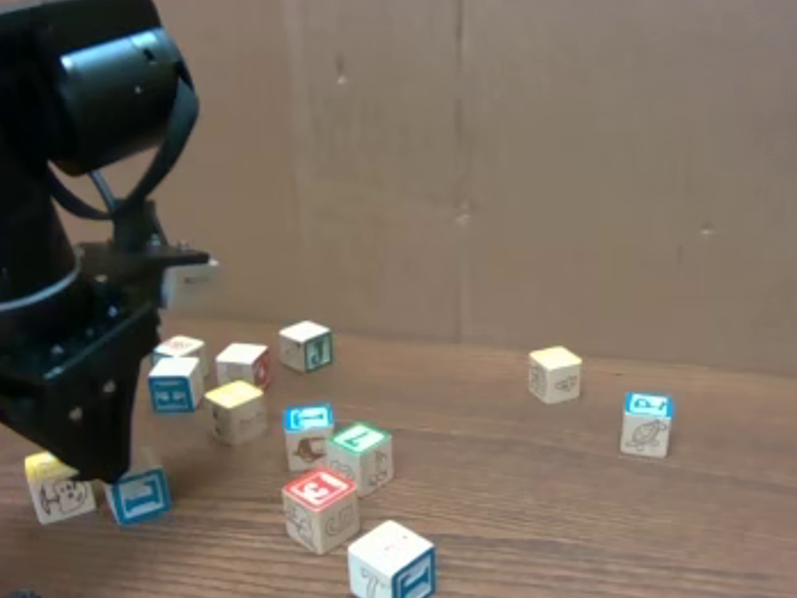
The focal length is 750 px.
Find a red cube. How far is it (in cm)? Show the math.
Pixel: (319, 502)
Opposite edges: (315, 471), (328, 550)
Span in the image = √((328 − 315)² + (550 − 471)²) = 80 px
True span ≈ 4.3 cm
Distance from the camera = focal length × true span ÷ span in the image = 750 × 4.3 ÷ 80 = 40.3 cm
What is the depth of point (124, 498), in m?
0.42
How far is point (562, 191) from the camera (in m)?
0.58
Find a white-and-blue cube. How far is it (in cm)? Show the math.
Pixel: (388, 569)
Opposite edges: (352, 542), (431, 594)
Span in the image = √((431 − 352)² + (594 − 542)²) = 95 px
True span ≈ 4.6 cm
Distance from the camera = focal length × true span ÷ span in the image = 750 × 4.6 ÷ 95 = 36.3 cm
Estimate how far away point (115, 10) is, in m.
0.31
